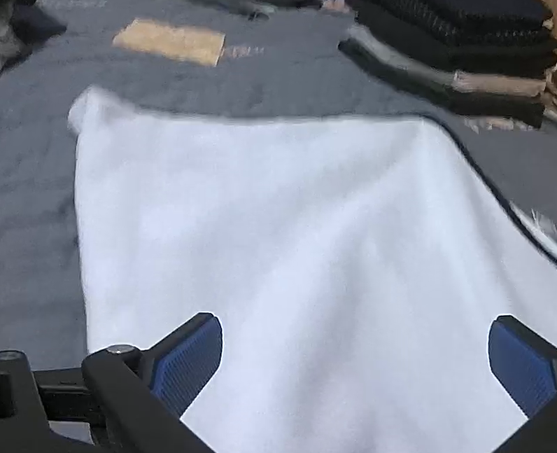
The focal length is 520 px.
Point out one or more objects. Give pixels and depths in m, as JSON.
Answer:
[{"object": "white cloth", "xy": [285, 238], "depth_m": 0.410}]

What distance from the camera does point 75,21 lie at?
0.886 meters

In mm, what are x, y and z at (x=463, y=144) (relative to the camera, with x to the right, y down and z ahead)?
(254, -112, 682)

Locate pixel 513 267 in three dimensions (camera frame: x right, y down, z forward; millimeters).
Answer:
(207, 39, 430)

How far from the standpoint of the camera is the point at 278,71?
0.823 m

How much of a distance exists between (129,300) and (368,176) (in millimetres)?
300

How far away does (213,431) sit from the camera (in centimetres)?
24.7

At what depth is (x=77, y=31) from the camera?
2.740 feet

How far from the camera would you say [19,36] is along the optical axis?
2.344ft

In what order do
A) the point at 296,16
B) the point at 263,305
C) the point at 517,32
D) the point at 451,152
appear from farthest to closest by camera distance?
the point at 296,16, the point at 517,32, the point at 451,152, the point at 263,305

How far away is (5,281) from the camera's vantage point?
330 mm

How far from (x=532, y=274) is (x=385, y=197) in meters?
0.158

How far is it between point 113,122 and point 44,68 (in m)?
0.276

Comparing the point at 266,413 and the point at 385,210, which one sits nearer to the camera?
the point at 266,413

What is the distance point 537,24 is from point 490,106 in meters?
0.171

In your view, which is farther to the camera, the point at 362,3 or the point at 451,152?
the point at 362,3

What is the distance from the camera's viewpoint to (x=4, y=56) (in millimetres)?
643

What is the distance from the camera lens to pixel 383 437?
0.882 feet
